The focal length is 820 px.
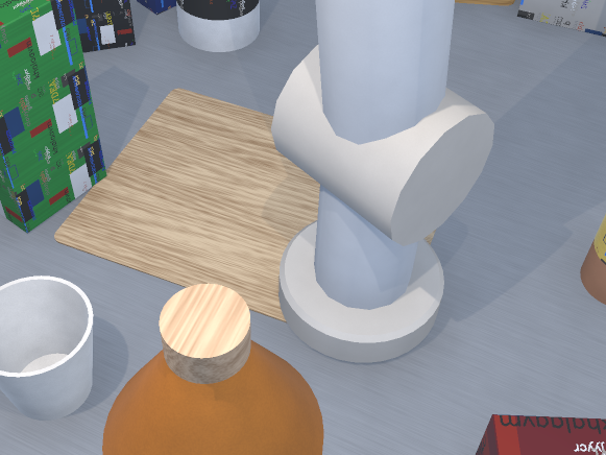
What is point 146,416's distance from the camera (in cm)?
29.9

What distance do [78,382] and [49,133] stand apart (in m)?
0.207

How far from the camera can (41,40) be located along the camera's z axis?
0.606m

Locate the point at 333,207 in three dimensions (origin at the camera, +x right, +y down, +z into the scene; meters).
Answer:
(0.020, -0.014, 0.555)

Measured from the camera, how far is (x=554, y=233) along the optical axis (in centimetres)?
72.5

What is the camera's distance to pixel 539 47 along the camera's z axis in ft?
2.981

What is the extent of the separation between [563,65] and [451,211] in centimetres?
41.9

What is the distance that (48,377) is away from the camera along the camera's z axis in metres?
0.534

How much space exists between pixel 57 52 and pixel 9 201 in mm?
135

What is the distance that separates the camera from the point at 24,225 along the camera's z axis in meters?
0.693

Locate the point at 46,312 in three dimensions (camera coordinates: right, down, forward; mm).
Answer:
(-182, 60, 594)

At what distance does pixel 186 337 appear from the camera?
0.888 ft

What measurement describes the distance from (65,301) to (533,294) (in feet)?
1.214

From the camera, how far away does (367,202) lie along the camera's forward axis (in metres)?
0.499

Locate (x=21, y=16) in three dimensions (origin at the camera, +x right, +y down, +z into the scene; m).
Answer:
(-0.195, -0.147, 0.581)

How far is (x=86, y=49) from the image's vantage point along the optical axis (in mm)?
864

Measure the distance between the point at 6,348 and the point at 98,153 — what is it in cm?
20.1
